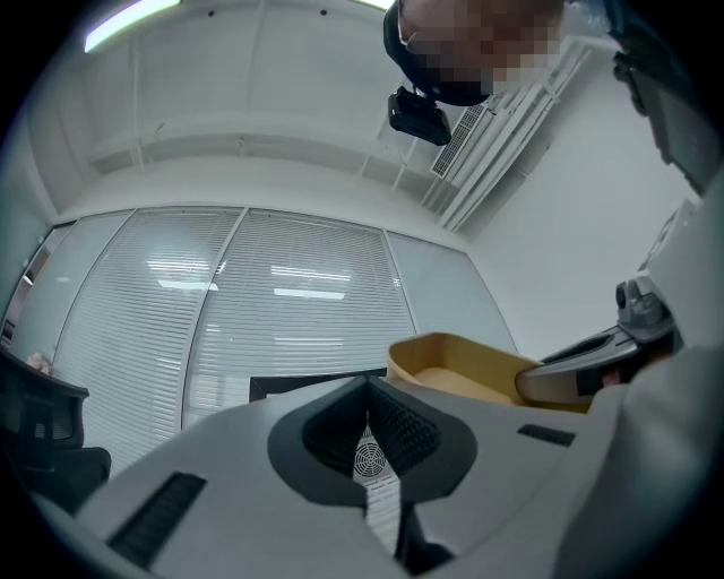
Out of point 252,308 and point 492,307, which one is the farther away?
Point 492,307.
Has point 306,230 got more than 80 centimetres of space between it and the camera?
Yep.
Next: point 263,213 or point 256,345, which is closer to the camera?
Point 256,345.
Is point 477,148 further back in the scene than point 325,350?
Yep.
